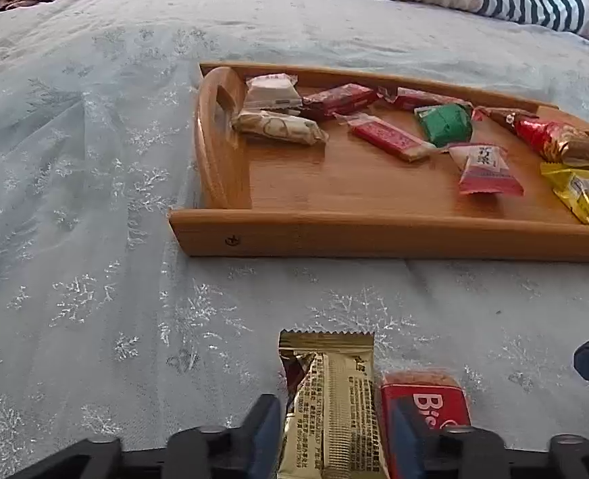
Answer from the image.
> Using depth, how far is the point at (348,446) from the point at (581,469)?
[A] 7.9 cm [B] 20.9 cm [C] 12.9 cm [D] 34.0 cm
[A]
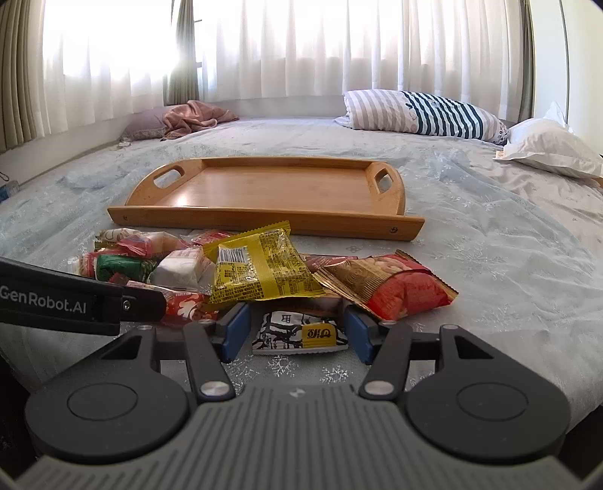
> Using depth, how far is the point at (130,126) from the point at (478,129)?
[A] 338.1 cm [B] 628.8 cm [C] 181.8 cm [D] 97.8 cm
[C]
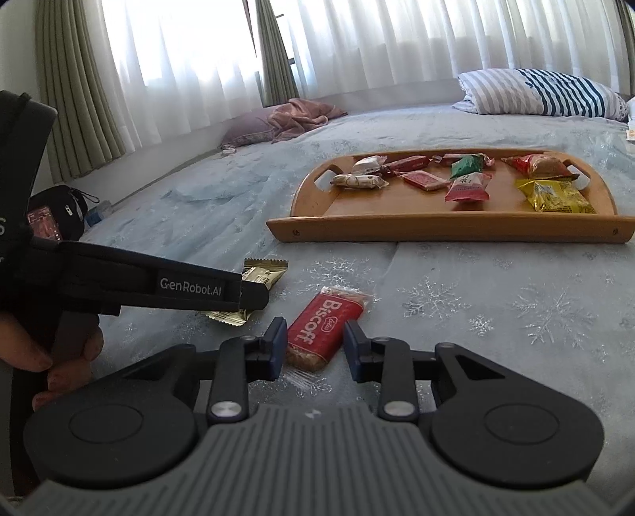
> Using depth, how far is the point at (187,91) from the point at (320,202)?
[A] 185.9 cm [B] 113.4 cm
[B]
